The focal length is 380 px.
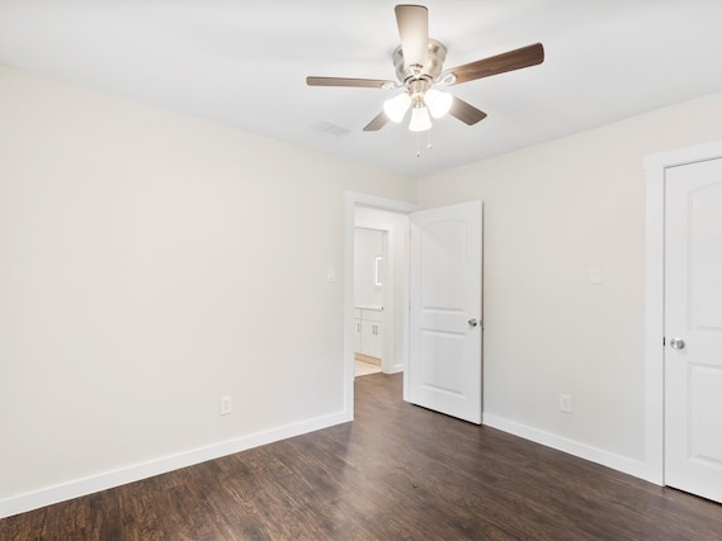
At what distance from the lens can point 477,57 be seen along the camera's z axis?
200 cm

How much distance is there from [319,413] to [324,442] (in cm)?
34

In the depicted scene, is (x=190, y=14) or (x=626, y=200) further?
(x=626, y=200)

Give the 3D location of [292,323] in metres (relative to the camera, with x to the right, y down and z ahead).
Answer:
(-0.58, 0.45, 3.24)

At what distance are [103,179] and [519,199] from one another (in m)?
3.16

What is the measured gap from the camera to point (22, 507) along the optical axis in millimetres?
2070

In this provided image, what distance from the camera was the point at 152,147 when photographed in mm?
2559

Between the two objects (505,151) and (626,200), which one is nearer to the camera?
(626,200)

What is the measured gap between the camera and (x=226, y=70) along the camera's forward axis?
6.97 ft

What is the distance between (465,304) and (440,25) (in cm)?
249

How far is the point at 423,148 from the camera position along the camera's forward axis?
3.33m

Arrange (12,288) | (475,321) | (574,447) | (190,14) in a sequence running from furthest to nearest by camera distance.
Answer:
(475,321), (574,447), (12,288), (190,14)

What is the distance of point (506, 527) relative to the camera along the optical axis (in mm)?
2060

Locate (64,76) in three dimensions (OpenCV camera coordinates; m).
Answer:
(-1.73, -1.13, 2.19)

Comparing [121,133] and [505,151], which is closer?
[121,133]

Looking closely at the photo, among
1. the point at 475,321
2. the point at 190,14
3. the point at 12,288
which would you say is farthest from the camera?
the point at 475,321

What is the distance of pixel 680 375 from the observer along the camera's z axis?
2.50m

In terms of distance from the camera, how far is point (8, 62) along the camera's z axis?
2.04m

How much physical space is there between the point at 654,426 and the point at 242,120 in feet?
11.6

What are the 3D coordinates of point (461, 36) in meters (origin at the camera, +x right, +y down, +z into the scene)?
(0.47, -1.10, 1.82)

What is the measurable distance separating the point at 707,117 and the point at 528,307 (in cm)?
170

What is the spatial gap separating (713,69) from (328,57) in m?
2.09

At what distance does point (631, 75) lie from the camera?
2.17 m
